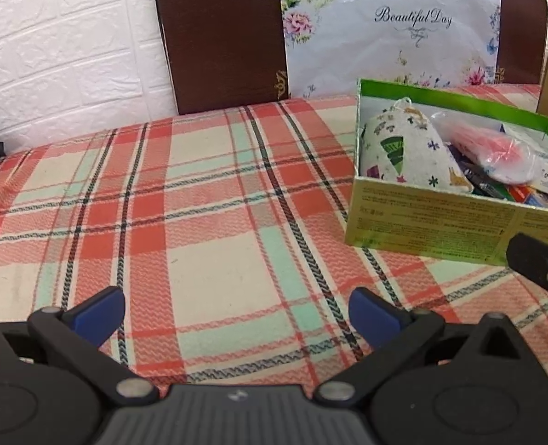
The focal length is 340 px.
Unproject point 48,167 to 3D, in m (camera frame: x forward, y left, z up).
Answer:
(0.375, 0.294, 0.071)

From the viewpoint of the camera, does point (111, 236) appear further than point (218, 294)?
Yes

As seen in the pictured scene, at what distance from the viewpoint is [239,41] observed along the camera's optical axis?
428 millimetres

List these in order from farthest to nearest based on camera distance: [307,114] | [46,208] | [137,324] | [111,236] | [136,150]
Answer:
1. [307,114]
2. [136,150]
3. [46,208]
4. [111,236]
5. [137,324]

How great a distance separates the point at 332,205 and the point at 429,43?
40.6cm

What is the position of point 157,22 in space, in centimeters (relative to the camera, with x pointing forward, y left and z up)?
(39.6, 15.4, 27.6)

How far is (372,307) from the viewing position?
0.387 ft

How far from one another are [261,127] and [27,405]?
413 millimetres

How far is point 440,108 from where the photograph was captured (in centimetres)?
36.2

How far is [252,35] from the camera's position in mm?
427

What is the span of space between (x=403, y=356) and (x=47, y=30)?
0.533 metres

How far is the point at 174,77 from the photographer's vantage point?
0.444 m

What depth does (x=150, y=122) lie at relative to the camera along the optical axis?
1.512 ft

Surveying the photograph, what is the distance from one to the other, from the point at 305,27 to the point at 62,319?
1.563 feet

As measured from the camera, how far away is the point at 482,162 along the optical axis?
0.267 meters

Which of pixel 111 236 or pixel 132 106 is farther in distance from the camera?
pixel 132 106

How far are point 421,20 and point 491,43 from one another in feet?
0.654

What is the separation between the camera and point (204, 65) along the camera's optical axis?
442 millimetres

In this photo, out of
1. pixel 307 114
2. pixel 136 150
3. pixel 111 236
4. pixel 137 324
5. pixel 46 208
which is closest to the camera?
pixel 137 324

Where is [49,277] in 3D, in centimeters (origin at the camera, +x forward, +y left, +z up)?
(24.7, 19.1, -5.0)

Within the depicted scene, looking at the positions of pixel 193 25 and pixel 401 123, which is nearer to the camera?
pixel 401 123

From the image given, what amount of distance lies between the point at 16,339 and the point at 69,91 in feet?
1.557

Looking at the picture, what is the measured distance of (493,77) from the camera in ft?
1.859
